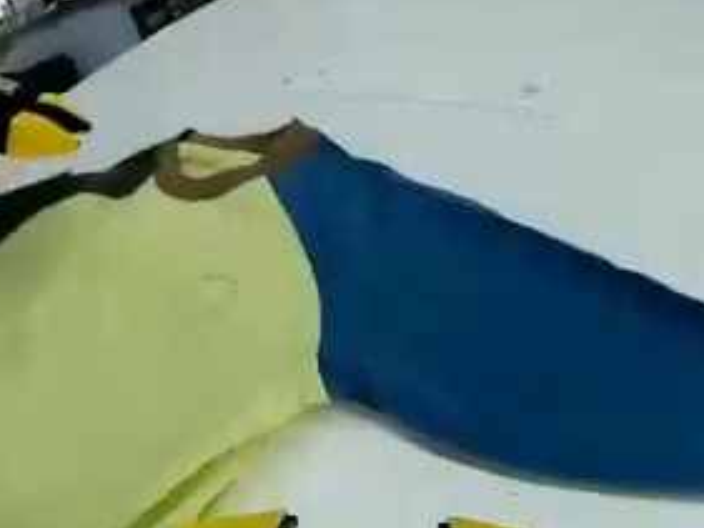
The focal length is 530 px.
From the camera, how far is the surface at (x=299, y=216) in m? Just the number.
0.305
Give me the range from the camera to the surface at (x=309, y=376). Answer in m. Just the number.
0.210
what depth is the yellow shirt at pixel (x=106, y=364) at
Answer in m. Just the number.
0.256
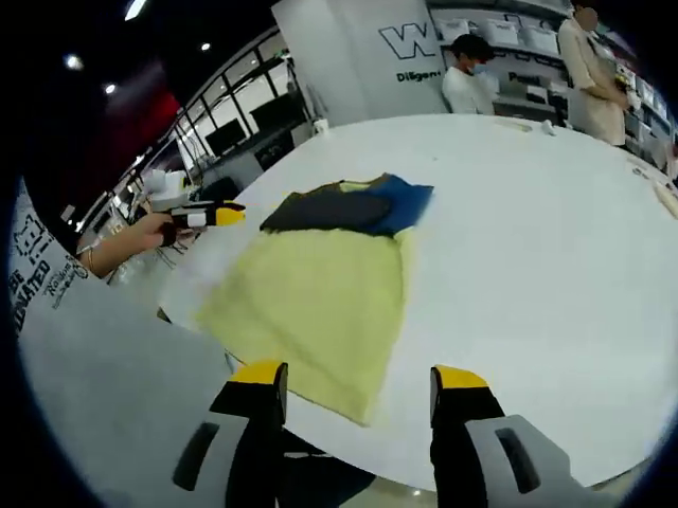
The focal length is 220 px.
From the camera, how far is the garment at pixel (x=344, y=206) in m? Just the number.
0.498
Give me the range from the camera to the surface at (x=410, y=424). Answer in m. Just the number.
0.193
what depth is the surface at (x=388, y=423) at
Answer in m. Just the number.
0.200
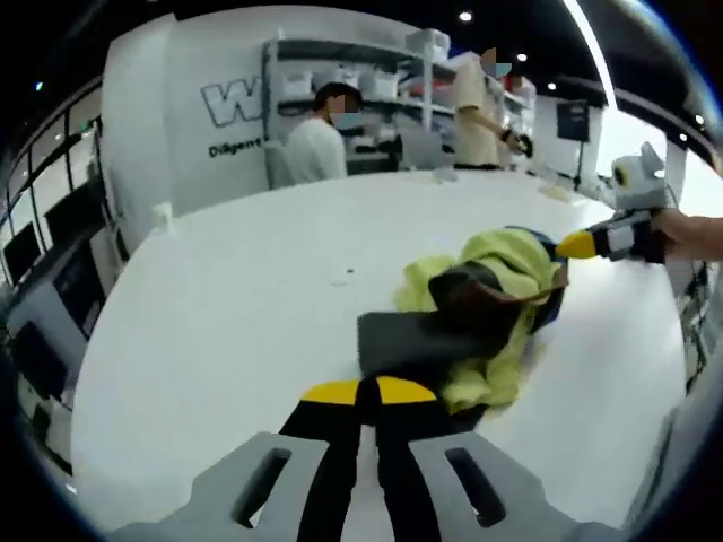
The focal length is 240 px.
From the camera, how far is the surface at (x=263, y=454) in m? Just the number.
0.050
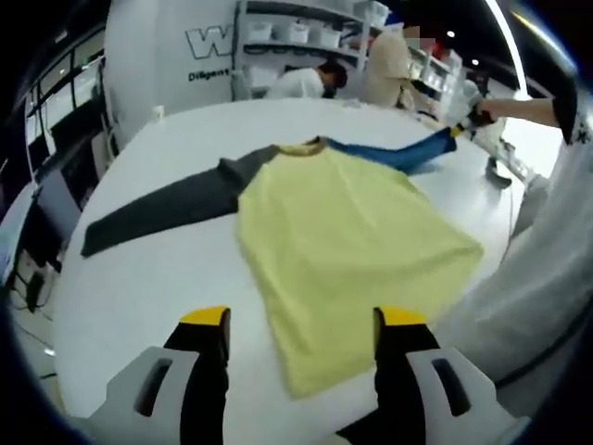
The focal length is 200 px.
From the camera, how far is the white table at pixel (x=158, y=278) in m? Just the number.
0.190
